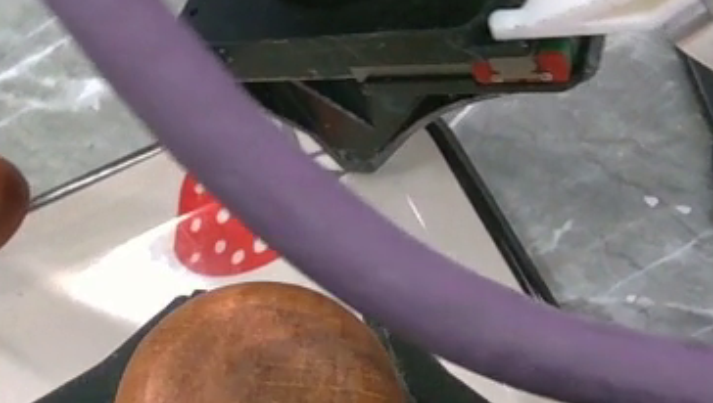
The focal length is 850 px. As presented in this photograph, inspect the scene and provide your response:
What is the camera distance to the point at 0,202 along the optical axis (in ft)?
0.639

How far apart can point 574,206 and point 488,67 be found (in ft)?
0.423

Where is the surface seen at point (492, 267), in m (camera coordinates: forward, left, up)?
(0.280, -0.044, -0.021)

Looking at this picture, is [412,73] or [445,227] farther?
[445,227]

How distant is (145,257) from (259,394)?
0.211m

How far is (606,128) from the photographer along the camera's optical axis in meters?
0.302

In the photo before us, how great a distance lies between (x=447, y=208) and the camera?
0.290 m

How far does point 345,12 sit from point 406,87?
0.83 inches

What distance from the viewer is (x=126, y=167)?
30.5 cm

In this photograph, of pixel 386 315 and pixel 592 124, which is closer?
pixel 386 315

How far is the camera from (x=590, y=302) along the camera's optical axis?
0.278 m

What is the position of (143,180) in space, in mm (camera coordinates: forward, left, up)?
(301, 77, 7)

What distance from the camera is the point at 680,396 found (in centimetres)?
6.2

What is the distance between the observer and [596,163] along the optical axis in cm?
29.8

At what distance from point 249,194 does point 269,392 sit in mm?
37

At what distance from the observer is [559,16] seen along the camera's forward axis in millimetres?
158

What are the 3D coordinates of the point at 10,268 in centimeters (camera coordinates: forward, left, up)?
(28.9, 12.1, -2.4)

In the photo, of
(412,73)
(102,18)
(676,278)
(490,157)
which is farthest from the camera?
(490,157)

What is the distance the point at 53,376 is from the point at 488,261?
0.148 metres

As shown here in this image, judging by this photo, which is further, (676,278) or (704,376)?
(676,278)

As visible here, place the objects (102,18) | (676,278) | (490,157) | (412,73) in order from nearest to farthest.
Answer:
(102,18)
(412,73)
(676,278)
(490,157)

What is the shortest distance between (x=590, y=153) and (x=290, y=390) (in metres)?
0.231

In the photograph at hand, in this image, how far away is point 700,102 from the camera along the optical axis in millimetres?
303
